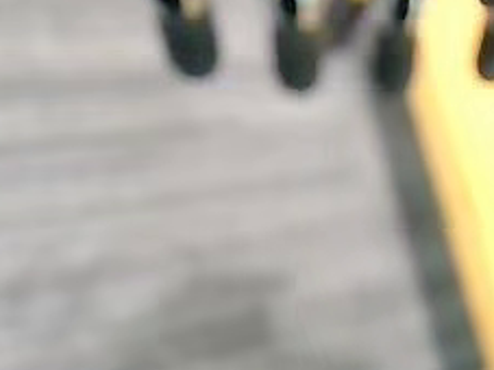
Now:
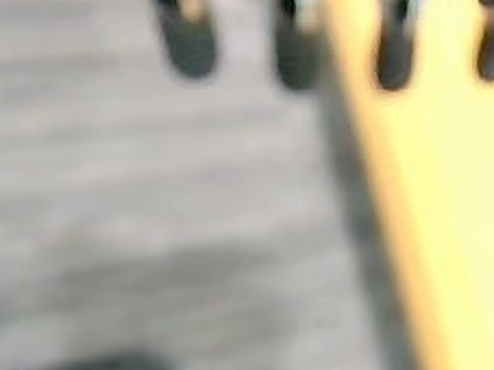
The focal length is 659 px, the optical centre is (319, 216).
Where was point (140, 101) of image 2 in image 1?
[225, 166]
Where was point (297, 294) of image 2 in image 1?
[375, 353]
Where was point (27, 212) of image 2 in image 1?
[125, 276]
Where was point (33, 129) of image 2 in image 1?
[129, 196]
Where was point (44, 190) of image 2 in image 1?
[140, 254]
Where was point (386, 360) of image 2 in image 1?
out of view
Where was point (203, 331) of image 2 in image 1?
out of view
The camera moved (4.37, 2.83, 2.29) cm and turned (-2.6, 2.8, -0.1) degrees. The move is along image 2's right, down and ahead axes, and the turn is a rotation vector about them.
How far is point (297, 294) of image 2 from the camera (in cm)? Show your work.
Same point in image 1: (375, 353)
Lens distortion: small
Without the rotation = (375, 353) rotated by (2.6, -2.8, 0.1) degrees = (342, 322)
Shift in x = 342 - 297 = 45 px
Pixels from centre = 342 - 319 = 23 px
Depth = (focal length × move right - pixels from centre × move ahead) / shift = (659 × 4.37 - 23 × 2.29) / 45 = (2879.83 - 52.67) / 45 = 2827.16 / 45 = 62.8 cm
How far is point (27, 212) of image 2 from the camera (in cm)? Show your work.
Same point in image 1: (125, 276)
Lens distortion: small
Without the rotation = (125, 276) rotated by (2.6, -2.8, 0.1) degrees = (90, 246)
Shift in x = 90 - 27 = 63 px
Pixels from centre = 90 - 319 = -229 px
Depth = (focal length × move right - pixels from centre × move ahead) / shift = (659 × 4.37 - (-229) × 2.29) / 63 = (2879.83 - (-524.41)) / 63 = 3404.24 / 63 = 54.0 cm
